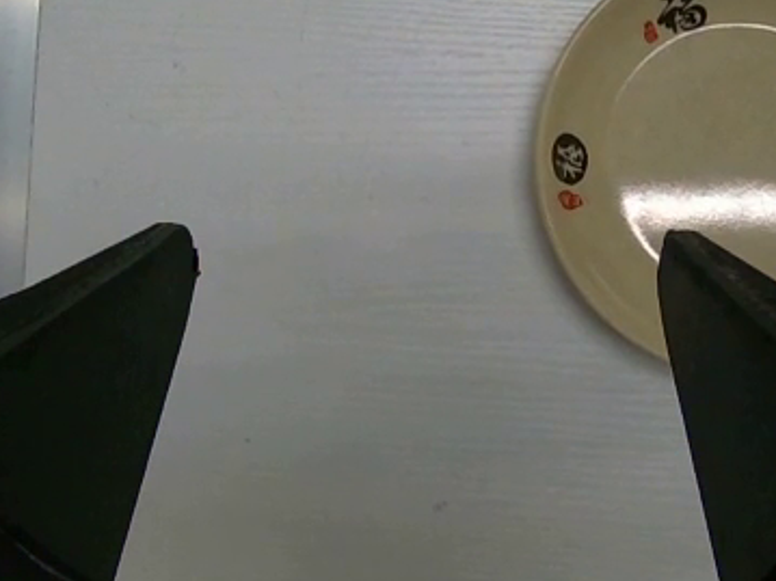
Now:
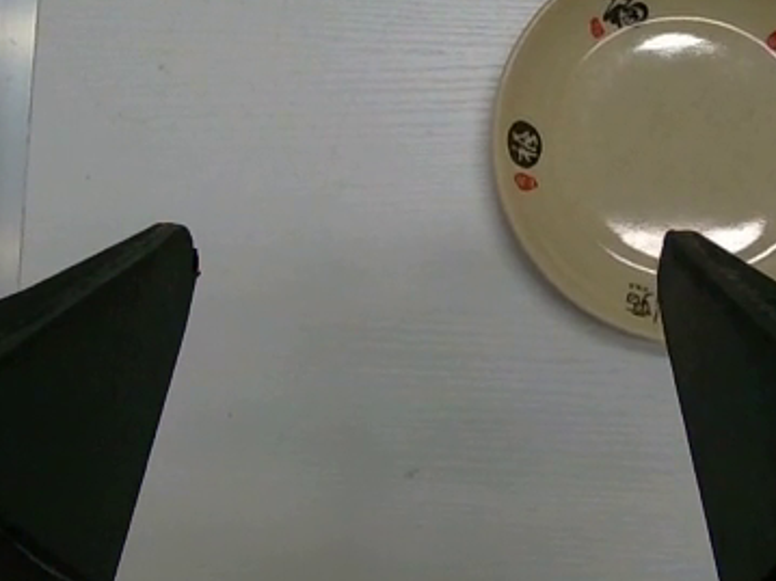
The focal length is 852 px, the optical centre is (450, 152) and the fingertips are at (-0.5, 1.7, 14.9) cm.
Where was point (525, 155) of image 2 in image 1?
[570, 171]
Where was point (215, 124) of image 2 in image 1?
[231, 125]
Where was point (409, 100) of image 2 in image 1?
[444, 106]
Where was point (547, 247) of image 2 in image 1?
[593, 272]
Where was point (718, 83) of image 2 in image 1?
out of view
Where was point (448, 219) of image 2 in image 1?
[481, 233]
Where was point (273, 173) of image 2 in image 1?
[294, 180]
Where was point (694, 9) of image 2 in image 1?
[757, 15]
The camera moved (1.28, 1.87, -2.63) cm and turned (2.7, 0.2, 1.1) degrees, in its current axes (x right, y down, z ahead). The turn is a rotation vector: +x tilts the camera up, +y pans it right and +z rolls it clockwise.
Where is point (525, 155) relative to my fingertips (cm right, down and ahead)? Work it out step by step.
Match in image 1: (570, 171)
Lens distortion: small
Without the rotation = (570, 171) rotated by (-2.7, -0.2, -1.1) degrees = (568, 209)
Shift in y = 209 - 155 = 54 px
Pixels from centre = 209 - 152 = 57 px
Depth = (focal length · move down - pixels from centre · move ahead) / shift = (852 · 1.87 - 57 · (-2.63)) / 54 = (1593.24 - (-149.91)) / 54 = 1743.15 / 54 = 32.3 cm
Right of the camera = (x - centre x) · depth / focal length = (525 - 450) · 32.3 / 852 = 2.8 cm
Down from the camera = (y - centre y) · depth / focal length = (155 - 152) · 32.3 / 852 = 0.1 cm
From the fingertips = (right, down, depth) - fingertips = (2.8, 0.1, 32.3) - (-0.5, 1.7, 14.9) = (3.3, -1.6, 17.4) cm
Between the fingers? no
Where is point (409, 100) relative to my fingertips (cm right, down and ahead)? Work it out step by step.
Match in image 1: (444, 106)
Lens distortion: small
Without the rotation = (444, 106) rotated by (-2.7, -0.2, -1.1) degrees = (441, 146)
Shift in y = 146 - 100 = 46 px
Pixels from centre = 146 - 152 = -6 px
Depth = (focal length · move down - pixels from centre · move ahead) / shift = (852 · 1.87 - (-6) · (-2.63)) / 46 = (1593.24 - 15.78) / 46 = 1577.46 / 46 = 34.3 cm
Right of the camera = (x - centre x) · depth / focal length = (409 - 450) · 34.3 / 852 = -1.7 cm
Down from the camera = (y - centre y) · depth / focal length = (100 - 152) · 34.3 / 852 = -2.1 cm
From the fingertips = (right, down, depth) - fingertips = (-1.7, -2.1, 34.3) - (-0.5, 1.7, 14.9) = (-1.2, -3.8, 19.4) cm
Between the fingers? no
